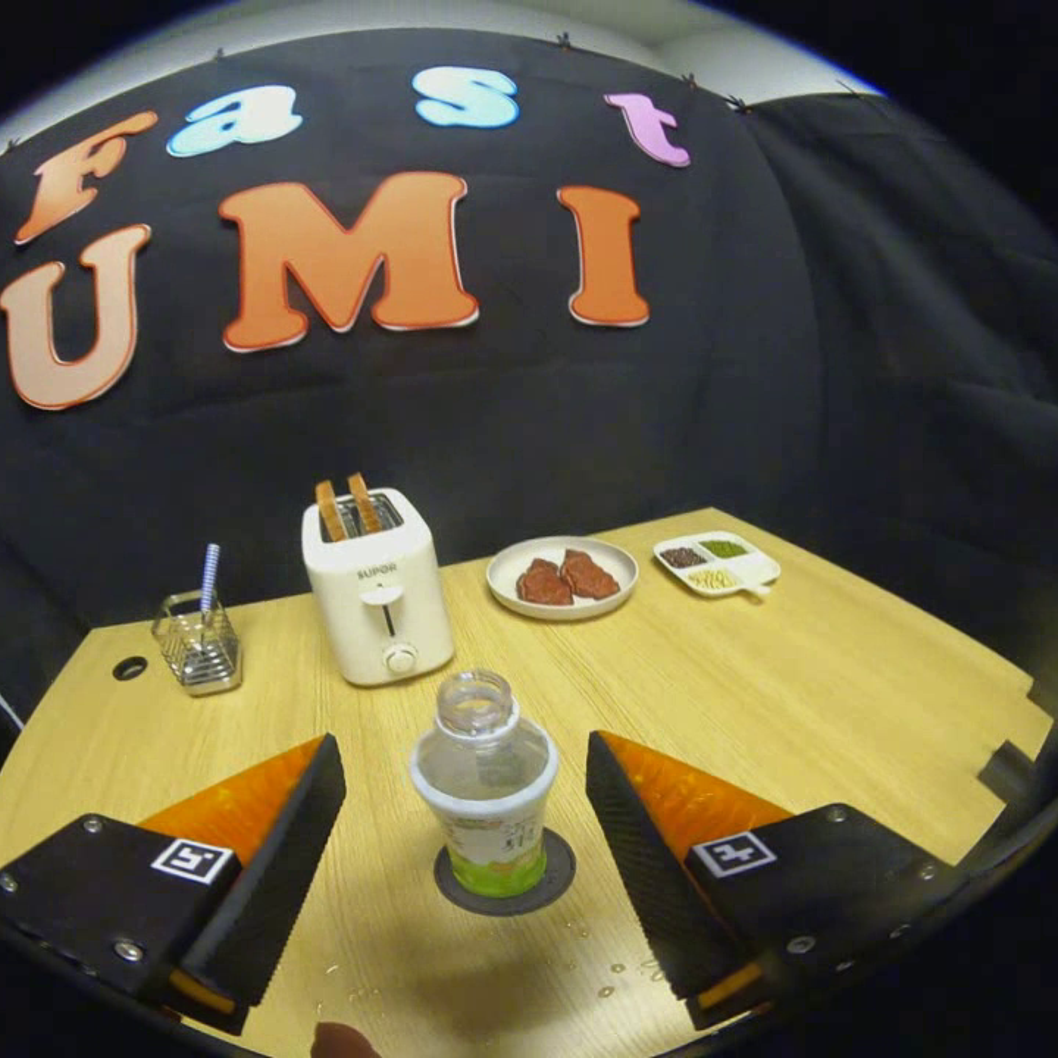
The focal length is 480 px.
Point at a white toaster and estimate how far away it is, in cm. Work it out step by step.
Pixel: (376, 567)
Edges: (316, 602), (439, 571)
Span in pixels = √((439 − 316)² + (602 − 571)²) = 127 px
Actual span ≈ 11.9 cm
Depth = focal length × actual span ÷ span in pixels = 480 × 11.9 ÷ 127 = 45.0 cm
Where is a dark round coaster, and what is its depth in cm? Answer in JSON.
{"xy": [560, 861], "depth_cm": 26.5}
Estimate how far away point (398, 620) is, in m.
0.44
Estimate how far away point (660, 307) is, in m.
0.71
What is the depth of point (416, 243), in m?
0.56
